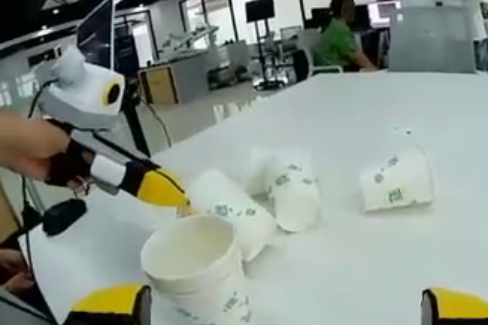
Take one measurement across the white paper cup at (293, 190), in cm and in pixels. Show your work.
Physical size ~ 5.5 cm
Opposite edges: (271, 197), (316, 184)
Size in pixels = sqrt((316 - 271)**2 + (197 - 184)**2) = 47 px
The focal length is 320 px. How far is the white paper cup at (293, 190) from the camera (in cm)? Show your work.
Depth = focal length * physical size / size in pixels = 320 * 5.5 / 47 = 37.4 cm
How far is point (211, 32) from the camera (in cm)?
508.1
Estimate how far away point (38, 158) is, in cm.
26.1
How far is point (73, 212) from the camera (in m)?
0.46
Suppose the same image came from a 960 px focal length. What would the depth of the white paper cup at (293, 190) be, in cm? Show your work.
Depth = focal length * physical size / size in pixels = 960 * 5.5 / 47 = 112.3 cm
